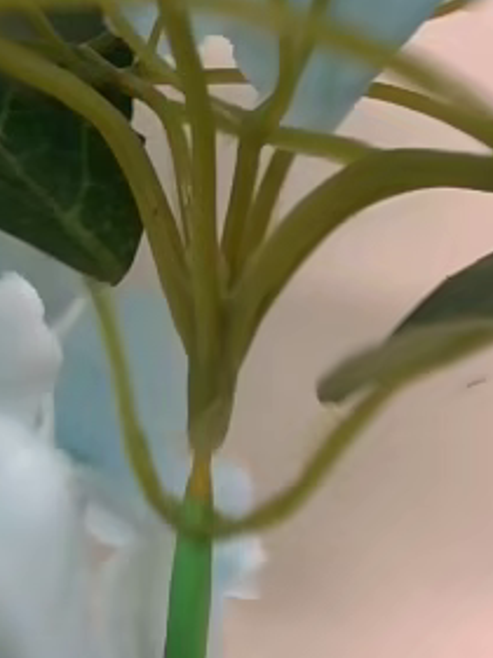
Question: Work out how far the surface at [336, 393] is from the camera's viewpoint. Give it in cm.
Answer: 16.2 centimetres.

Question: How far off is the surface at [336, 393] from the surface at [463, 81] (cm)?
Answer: 5.8 centimetres.

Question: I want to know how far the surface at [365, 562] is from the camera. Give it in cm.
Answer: 16.3 centimetres.

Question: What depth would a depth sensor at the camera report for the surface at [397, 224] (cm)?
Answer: 16.1 centimetres.

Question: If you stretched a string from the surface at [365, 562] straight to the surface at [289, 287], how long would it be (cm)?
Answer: 4.8 centimetres.

